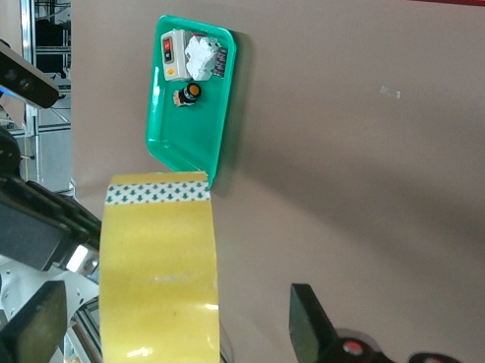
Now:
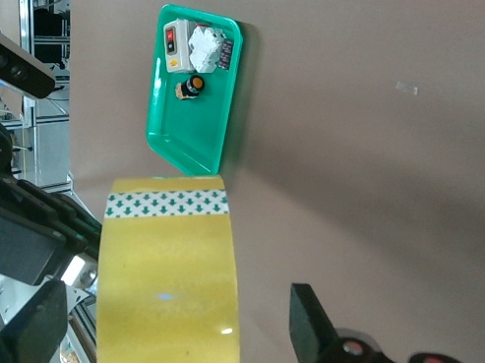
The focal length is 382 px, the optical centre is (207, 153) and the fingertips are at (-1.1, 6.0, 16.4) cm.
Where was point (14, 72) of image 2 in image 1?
[22, 84]
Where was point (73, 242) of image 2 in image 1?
[77, 233]
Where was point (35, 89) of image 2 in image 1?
[41, 99]
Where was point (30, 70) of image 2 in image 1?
[37, 82]
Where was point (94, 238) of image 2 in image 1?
[95, 231]
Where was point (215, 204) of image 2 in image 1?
[199, 192]
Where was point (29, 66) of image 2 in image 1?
[35, 79]
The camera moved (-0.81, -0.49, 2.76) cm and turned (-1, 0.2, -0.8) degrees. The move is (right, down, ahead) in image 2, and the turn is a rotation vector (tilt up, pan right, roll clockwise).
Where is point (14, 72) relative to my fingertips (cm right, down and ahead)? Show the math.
In image 1: (22, 84)
Lens distortion: small
Corrected for the turn = (22, 84) rotated by (1, -0.2, 0.8) degrees = (21, 74)
Shift in x = 21 - 14 = 7 px, too small to triangulate
Depth by eye ≈ 25.6 cm
Right of the camera = (x - centre x) · depth / focal length = (14 - 207) · 25.6 / 382 = -12.9 cm
Down from the camera = (y - centre y) · depth / focal length = (72 - 153) · 25.6 / 382 = -5.4 cm
From the fingertips = (right, down, depth) - fingertips = (-12.9, -5.4, 25.6) - (-1.1, 6.0, 16.4) = (-11.8, -11.4, 9.2) cm
Between the fingers? no
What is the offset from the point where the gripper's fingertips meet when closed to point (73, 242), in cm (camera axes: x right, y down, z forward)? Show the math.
In image 1: (77, 233)
Lens distortion: small
Corrected for the turn = (77, 233) rotated by (1, -0.2, 0.8) degrees = (75, 224)
Shift in y = 224 - 242 = -18 px
Pixels from centre = 224 - 153 = 71 px
Depth = (focal length · move down - pixels from centre · move ahead) / shift = (382 · (-0.49) - 71 · 2.76) / (-18) = (-187.18 - 195.96) / (-18) = -383.14 / (-18) = 21.3 cm
Right of the camera = (x - centre x) · depth / focal length = (73 - 207) · 21.3 / 382 = -7.5 cm
Down from the camera = (y - centre y) · depth / focal length = (242 - 153) · 21.3 / 382 = 5.0 cm
From the fingertips = (right, down, depth) - fingertips = (-7.5, 5.0, 21.3) - (-1.1, 6.0, 16.4) = (-6.4, -1.0, 4.9) cm
Between the fingers? no
